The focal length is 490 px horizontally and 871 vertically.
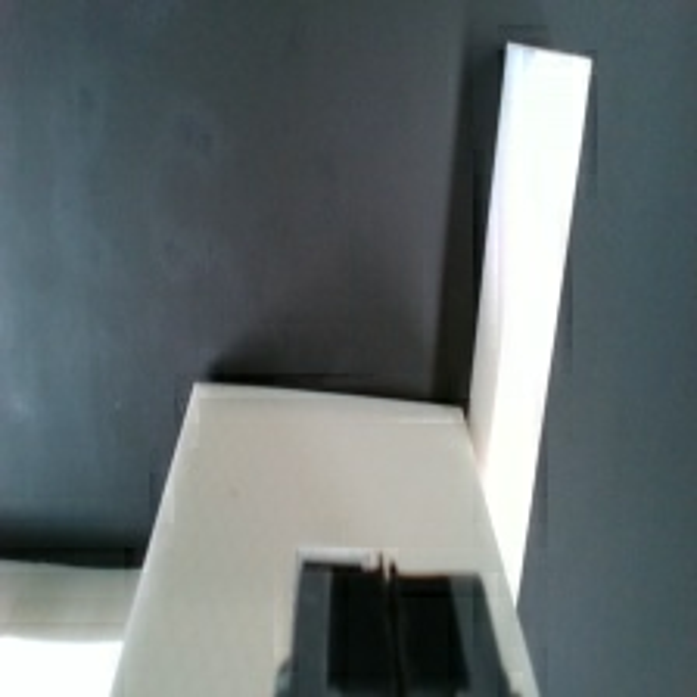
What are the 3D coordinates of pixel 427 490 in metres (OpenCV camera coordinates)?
(0.021, 0.024, 0.142)

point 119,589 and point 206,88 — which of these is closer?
point 206,88

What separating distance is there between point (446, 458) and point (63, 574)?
190mm

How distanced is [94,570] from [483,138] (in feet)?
0.696

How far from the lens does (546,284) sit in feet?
0.613

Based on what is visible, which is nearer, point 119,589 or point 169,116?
point 169,116

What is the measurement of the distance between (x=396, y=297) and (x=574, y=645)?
0.149m

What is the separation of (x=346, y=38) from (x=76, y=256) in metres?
0.124

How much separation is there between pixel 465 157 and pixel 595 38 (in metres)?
0.058

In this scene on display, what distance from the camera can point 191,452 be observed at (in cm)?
13.8

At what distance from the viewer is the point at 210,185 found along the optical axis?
0.667 ft

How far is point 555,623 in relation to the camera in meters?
0.259

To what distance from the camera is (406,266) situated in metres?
0.215

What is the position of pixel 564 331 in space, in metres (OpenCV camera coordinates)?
(0.096, -0.003, 0.225)

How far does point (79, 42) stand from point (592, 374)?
23.3 cm

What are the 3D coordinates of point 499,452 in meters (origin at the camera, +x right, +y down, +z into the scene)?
(0.060, 0.025, 0.202)

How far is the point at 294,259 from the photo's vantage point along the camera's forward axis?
0.694 feet

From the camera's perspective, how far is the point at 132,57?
19.2 centimetres

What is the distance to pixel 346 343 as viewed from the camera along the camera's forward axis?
0.221m

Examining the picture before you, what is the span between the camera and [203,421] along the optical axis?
0.149 m
